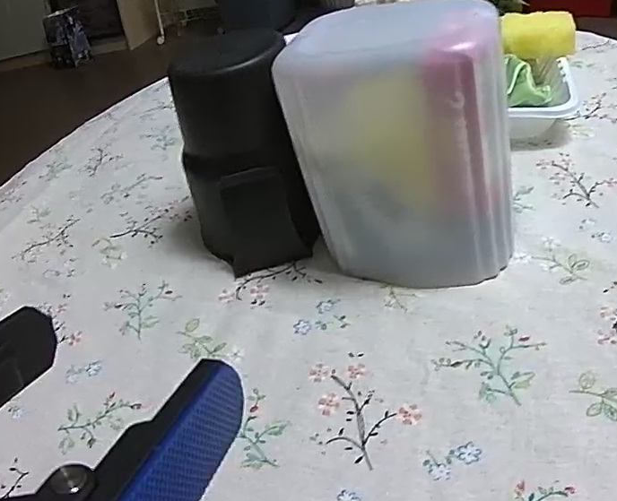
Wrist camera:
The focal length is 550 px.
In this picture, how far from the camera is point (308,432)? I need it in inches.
8.9in

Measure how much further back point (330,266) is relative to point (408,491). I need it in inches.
4.3in

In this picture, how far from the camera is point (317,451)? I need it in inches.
8.6in

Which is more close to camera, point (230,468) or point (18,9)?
point (230,468)

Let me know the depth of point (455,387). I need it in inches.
8.9in

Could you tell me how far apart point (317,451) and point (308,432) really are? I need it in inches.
0.4in

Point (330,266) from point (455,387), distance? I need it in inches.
4.1in

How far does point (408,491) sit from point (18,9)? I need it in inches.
126.3in

